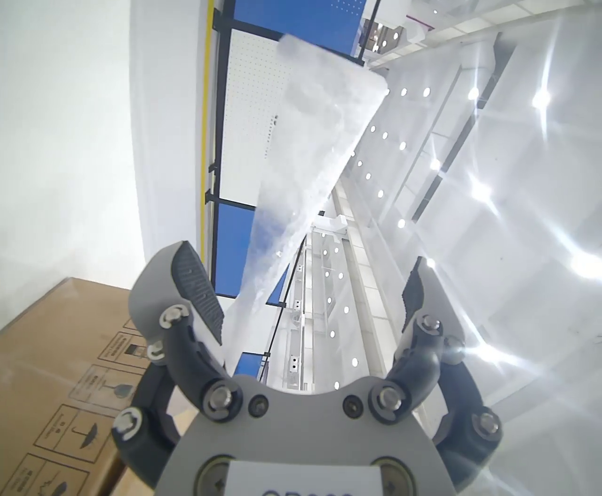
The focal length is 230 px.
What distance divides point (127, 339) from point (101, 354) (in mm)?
24

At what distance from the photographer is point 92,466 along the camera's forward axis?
13.6 centimetres

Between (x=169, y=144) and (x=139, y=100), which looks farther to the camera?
(x=169, y=144)

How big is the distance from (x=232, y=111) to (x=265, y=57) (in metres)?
0.50

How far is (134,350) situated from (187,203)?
2.01 meters

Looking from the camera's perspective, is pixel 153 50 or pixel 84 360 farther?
pixel 153 50

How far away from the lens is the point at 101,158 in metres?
0.27

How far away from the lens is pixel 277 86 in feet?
6.05

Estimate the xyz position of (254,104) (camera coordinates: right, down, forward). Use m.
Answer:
(-0.456, -1.249, 1.921)

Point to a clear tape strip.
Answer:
(311, 155)

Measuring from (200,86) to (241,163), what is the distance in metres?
0.73

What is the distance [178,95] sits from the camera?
1.37 meters

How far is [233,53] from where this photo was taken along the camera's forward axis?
1707mm

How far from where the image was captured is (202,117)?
1.83 metres

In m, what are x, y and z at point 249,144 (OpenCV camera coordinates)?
(-0.546, -0.990, 2.119)

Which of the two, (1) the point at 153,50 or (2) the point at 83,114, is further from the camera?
(1) the point at 153,50

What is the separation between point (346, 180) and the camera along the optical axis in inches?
437.06

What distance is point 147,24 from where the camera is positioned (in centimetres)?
87.2
